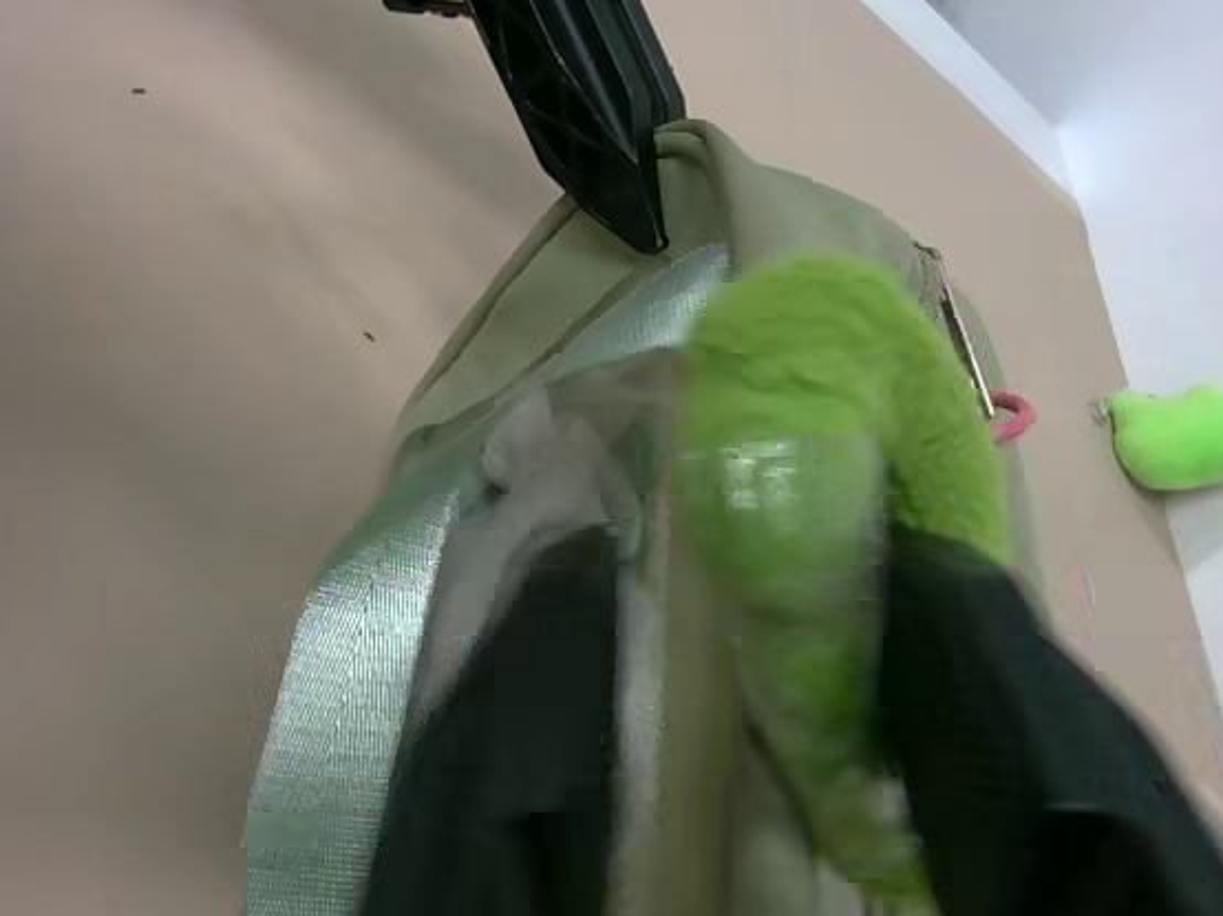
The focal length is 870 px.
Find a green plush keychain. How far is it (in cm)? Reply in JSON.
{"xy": [1197, 438], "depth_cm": 57.6}
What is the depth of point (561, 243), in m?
0.167
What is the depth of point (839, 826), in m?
0.085
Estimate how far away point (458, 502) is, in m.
0.142
